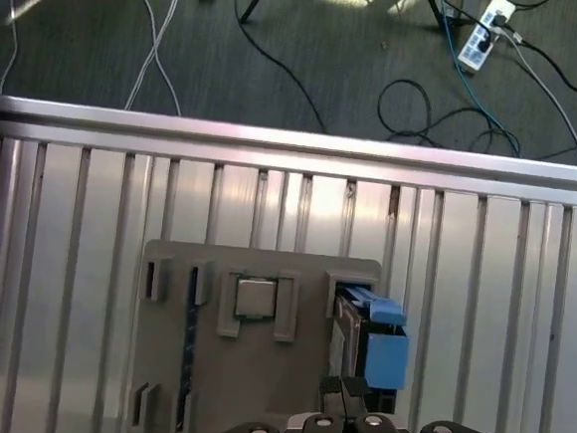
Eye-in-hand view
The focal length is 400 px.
Operator: Say the depth of the square processor chip.
(A) 20.5cm (B) 88.3cm (C) 54.3cm (D) 33.3cm
Robot: D
Operator: How wide does the square processor chip measure?
(A) 3.2cm (B) 6.0cm
Robot: A
Operator: Please identify which of the holder and the disk is nearest the camera.
(A) the holder (B) the disk
Robot: B
